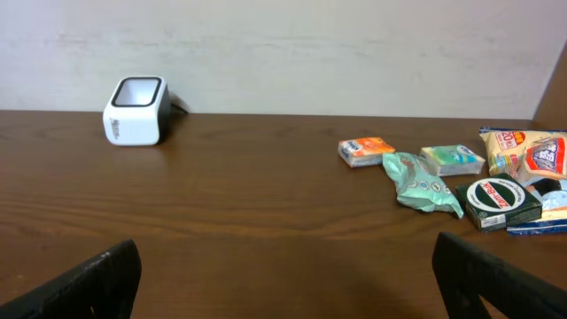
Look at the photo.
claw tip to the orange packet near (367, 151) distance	37.4 cm.
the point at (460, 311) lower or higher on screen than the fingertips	Lower.
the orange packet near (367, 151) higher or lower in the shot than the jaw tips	Higher.
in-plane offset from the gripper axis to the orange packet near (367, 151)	Right: 13.0 cm; down: 10.4 cm.
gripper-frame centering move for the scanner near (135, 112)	Left: 23.0 cm; down: 4.9 cm.
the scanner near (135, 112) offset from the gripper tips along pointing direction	36.5 cm.
